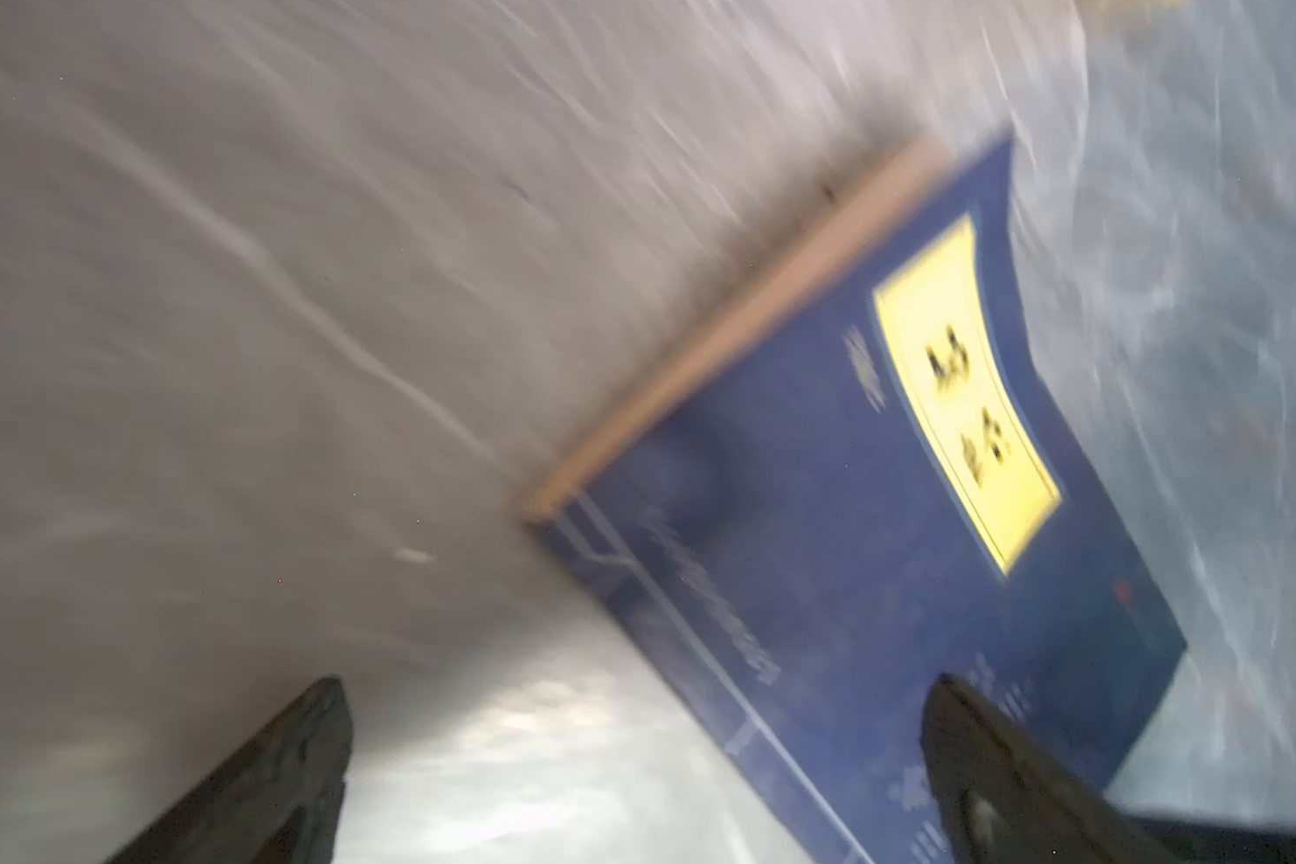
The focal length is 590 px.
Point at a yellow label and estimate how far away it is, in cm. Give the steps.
Position in the image: (926, 300)
Opposite edges: (920, 254), (1017, 556)
Size in the image = √((1017 - 920)² + (556 - 254)²) = 317 px
Physical size ≈ 8.6 cm
Depth = focal length · physical size / size in the image = 590 · 8.6 / 317 = 16.0 cm
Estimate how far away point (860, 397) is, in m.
0.141
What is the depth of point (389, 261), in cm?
10.8
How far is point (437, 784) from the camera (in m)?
0.112
